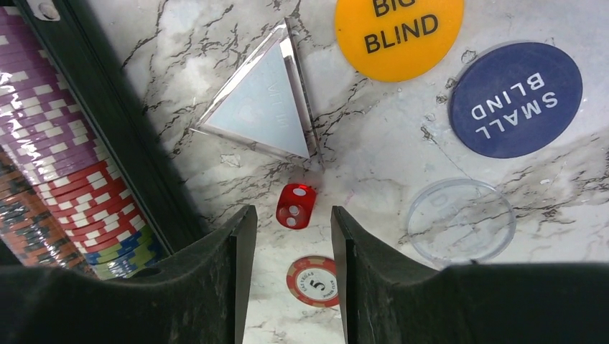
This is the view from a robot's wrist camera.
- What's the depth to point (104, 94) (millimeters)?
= 138
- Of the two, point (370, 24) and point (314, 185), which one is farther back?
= point (314, 185)
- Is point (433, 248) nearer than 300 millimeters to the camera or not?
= Yes.
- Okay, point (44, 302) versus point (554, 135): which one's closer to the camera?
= point (44, 302)
